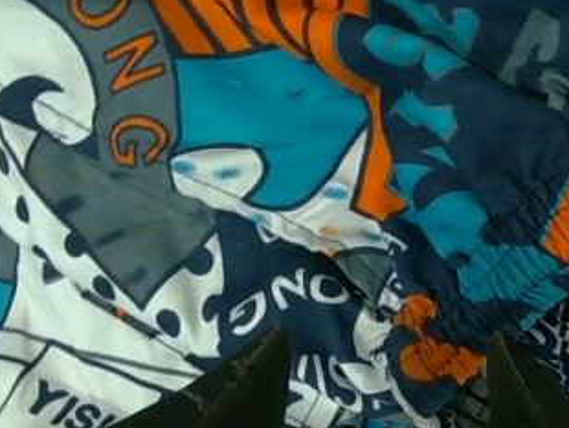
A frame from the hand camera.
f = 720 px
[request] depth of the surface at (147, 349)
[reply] 268 millimetres.
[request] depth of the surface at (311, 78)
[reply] 246 millimetres.
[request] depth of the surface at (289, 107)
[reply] 246 millimetres.
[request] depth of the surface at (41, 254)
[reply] 278 millimetres.
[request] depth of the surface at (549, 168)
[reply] 174 millimetres.
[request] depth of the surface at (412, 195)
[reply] 196 millimetres.
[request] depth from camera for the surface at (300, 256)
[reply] 241 millimetres.
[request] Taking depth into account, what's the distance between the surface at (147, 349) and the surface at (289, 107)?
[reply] 100 millimetres.
